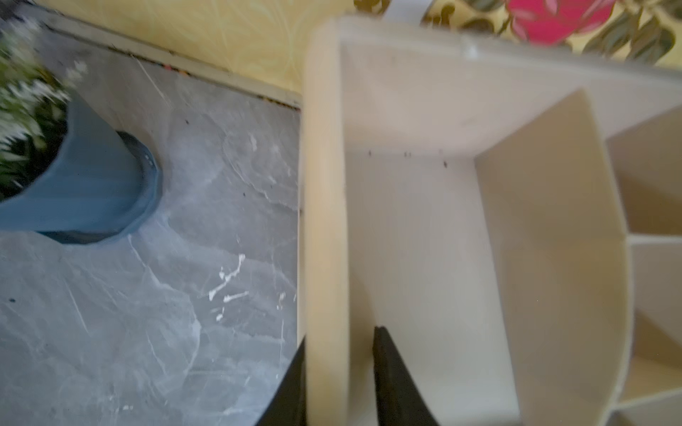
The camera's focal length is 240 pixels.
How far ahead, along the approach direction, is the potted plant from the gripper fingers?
approximately 12.6 cm
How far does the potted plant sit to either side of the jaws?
left: 21.9 cm
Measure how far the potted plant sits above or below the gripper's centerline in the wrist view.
up: 2.2 cm
